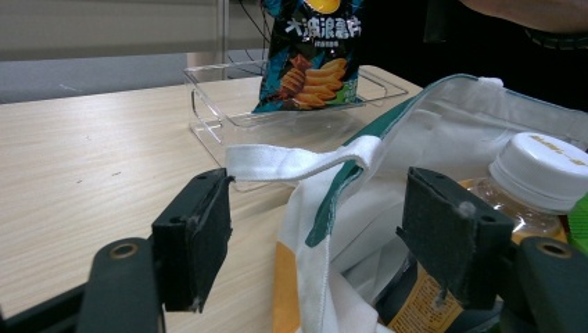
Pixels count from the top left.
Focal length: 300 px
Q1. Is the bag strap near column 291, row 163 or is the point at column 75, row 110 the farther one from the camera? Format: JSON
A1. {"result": "point at column 75, row 110"}

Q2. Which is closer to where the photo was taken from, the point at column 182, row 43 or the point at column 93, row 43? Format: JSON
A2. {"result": "point at column 93, row 43"}

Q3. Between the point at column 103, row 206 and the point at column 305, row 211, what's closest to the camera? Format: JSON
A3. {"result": "point at column 305, row 211"}

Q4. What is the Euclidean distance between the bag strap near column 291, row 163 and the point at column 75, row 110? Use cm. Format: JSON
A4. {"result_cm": 37.9}

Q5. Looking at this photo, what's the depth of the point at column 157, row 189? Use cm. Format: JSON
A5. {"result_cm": 30.6}

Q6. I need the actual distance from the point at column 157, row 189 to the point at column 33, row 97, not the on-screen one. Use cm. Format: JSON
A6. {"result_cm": 185.8}

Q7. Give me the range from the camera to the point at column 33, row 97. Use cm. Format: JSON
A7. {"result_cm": 161.0}

